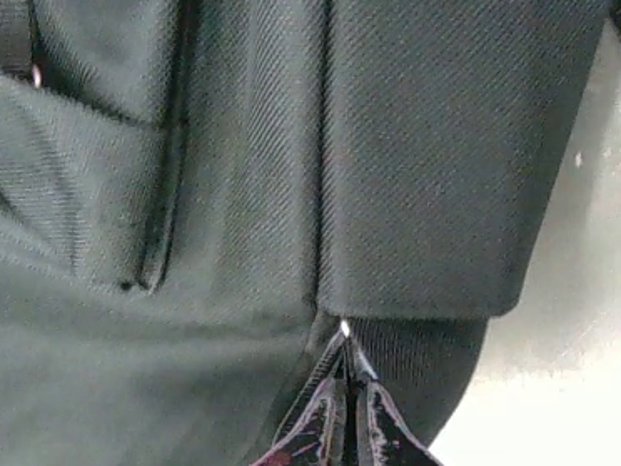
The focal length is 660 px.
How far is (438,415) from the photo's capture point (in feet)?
0.547

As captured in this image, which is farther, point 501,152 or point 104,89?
point 104,89

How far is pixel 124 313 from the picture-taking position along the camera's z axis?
19.6 centimetres

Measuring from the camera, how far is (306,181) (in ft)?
0.489

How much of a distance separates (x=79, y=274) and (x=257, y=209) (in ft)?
0.185

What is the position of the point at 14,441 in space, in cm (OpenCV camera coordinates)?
(-9.8, 6.9, 21.9)

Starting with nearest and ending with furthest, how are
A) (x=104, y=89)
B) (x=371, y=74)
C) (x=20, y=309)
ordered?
1. (x=371, y=74)
2. (x=104, y=89)
3. (x=20, y=309)

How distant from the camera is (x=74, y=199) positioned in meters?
0.177

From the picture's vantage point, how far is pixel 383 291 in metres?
0.149

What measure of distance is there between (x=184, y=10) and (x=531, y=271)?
4.62 inches

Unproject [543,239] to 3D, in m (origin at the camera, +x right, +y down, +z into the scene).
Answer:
(0.068, 0.002, 0.188)

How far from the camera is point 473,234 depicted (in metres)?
0.147

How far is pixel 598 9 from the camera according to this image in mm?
140

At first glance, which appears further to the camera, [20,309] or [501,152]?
[20,309]

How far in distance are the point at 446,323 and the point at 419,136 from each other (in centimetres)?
4.8

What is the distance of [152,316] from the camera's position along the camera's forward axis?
194mm

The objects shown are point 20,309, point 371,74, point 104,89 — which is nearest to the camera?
point 371,74

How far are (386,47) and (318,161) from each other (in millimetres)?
28

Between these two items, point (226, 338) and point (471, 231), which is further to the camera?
point (226, 338)

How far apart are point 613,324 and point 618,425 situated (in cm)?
3.1

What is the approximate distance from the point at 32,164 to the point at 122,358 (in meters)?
0.061

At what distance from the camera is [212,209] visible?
176 millimetres

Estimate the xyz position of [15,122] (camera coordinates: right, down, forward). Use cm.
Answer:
(-7.5, -2.8, 17.8)
